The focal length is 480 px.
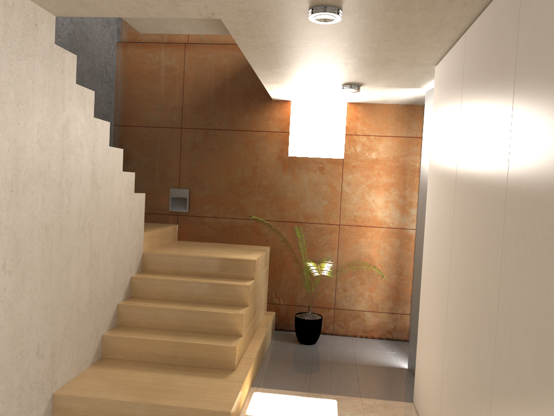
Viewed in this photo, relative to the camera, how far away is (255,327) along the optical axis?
14.8ft

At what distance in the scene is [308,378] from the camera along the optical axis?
4027 millimetres

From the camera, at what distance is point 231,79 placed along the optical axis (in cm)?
526

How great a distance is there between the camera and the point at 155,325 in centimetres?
390

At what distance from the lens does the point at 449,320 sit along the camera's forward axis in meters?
2.70

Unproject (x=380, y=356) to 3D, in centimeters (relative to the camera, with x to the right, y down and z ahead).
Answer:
(100, 144, 465)

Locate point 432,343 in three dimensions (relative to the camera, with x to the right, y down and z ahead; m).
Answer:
(1.00, 0.87, 3.07)

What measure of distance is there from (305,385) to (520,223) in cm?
261

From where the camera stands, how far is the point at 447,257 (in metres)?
2.83

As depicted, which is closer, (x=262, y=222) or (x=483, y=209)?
(x=483, y=209)

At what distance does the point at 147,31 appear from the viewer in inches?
158

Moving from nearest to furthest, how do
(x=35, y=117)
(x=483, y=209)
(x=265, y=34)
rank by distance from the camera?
1. (x=483, y=209)
2. (x=35, y=117)
3. (x=265, y=34)

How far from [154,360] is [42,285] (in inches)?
45.1

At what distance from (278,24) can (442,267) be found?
1.75 metres

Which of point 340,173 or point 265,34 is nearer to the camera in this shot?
point 265,34

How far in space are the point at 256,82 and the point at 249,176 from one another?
40.5 inches

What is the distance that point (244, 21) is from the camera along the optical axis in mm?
2758

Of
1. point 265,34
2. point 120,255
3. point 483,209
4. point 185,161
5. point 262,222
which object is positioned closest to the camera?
point 483,209

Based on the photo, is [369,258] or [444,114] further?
[369,258]

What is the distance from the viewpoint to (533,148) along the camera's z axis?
170cm

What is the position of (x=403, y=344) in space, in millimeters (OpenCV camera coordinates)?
(1341, 1439, 5073)

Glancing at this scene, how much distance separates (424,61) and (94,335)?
10.2 feet

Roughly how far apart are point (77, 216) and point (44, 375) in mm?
1008
